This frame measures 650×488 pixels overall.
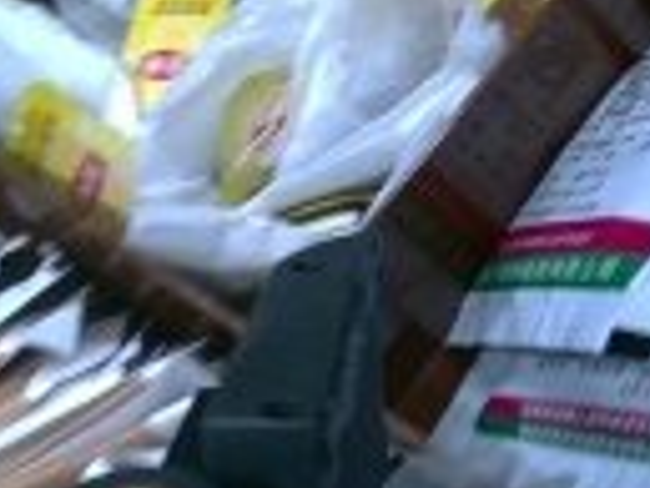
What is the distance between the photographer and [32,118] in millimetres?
216

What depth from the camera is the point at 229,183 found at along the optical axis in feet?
0.647

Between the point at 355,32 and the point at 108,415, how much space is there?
0.257ft

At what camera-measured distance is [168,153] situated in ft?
0.632

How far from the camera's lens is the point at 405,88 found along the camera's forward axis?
0.651 ft

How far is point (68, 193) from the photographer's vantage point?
22.0 cm

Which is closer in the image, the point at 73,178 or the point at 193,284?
the point at 193,284

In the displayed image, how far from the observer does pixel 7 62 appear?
0.222 metres

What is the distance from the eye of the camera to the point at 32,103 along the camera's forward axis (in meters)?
0.215

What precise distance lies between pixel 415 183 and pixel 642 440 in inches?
2.16

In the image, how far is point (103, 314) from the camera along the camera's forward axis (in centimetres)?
19.7

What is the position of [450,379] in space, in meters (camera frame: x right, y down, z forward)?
(0.023, 0.024, 0.193)

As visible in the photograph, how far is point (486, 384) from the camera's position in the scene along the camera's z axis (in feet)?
0.614

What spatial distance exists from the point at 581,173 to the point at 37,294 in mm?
99

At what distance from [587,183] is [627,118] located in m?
0.017

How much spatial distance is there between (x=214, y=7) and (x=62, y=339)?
2.65 inches

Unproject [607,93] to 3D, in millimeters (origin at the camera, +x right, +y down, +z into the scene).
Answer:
(55, -30, 209)

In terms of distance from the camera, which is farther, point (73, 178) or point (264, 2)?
point (73, 178)

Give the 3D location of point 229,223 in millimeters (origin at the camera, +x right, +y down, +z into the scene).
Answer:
(-15, -3, 185)
